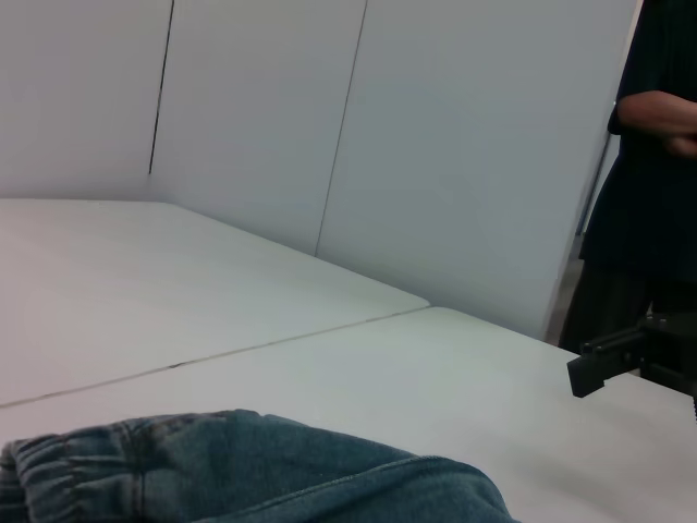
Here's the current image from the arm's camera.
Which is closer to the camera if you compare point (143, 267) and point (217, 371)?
I'd say point (217, 371).
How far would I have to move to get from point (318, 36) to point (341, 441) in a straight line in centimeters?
Around 91 centimeters.
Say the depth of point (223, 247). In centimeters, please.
Estimated at 100 centimeters.
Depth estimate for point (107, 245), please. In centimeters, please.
I'd say 88 centimeters.
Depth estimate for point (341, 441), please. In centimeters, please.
That's 28 centimeters.
